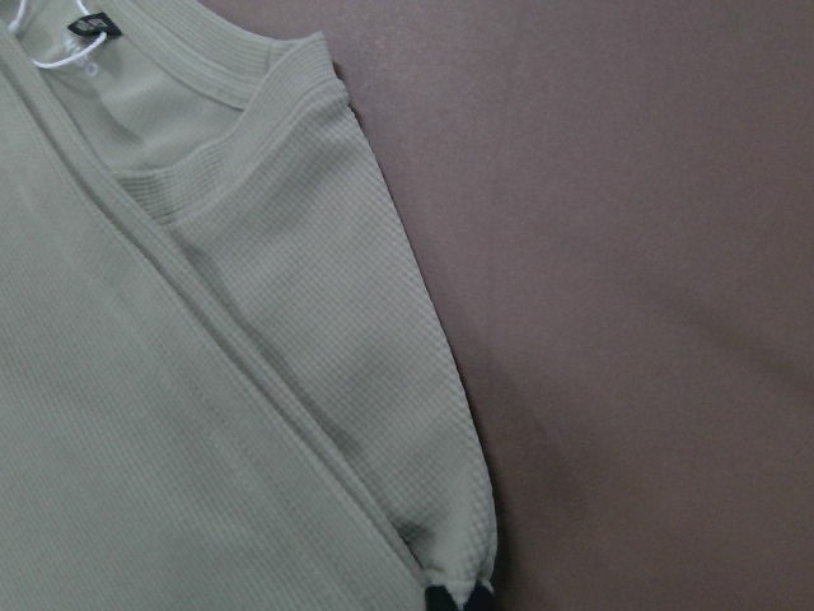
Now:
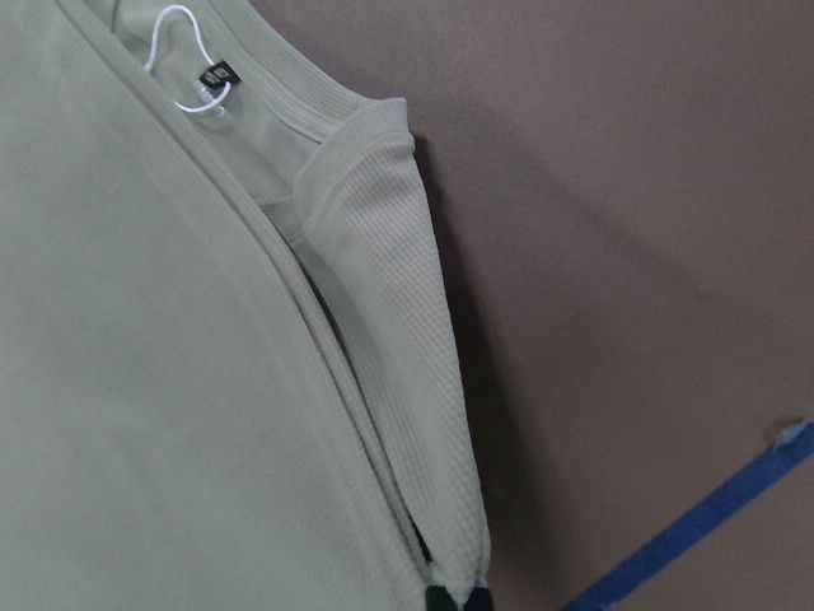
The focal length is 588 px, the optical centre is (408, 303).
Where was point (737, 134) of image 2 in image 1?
out of view
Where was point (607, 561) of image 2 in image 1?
out of view
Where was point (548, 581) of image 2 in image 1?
out of view
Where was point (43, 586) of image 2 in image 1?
out of view
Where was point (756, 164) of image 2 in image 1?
out of view
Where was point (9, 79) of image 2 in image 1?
out of view
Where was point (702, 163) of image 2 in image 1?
out of view
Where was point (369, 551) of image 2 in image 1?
out of view
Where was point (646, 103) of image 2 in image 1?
out of view
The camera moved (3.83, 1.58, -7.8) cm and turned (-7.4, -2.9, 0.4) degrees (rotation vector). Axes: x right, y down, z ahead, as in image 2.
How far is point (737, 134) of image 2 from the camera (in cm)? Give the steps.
In image 1: out of view, so can't triangulate
Depth ≈ 20.6 cm
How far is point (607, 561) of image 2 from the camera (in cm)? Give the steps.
In image 1: out of view, so can't triangulate
Depth ≈ 21.5 cm
